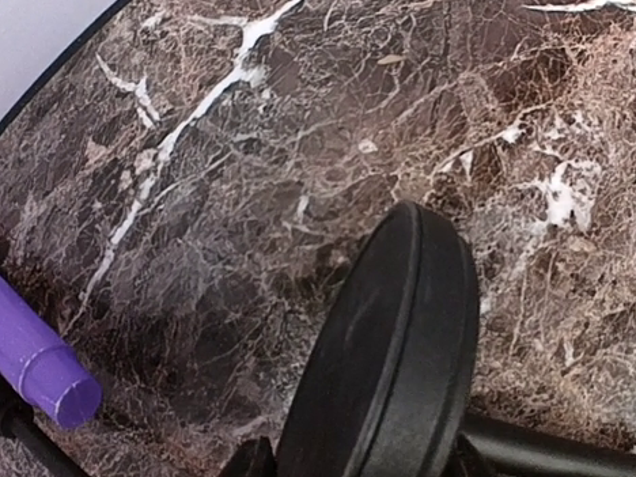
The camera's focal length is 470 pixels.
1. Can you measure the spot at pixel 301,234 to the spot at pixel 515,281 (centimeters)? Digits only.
8.8
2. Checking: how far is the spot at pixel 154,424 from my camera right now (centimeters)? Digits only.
19.2
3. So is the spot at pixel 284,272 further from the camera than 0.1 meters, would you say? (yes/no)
yes
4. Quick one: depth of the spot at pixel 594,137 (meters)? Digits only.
0.170
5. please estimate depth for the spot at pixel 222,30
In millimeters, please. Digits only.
218
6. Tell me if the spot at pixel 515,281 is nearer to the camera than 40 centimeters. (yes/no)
yes
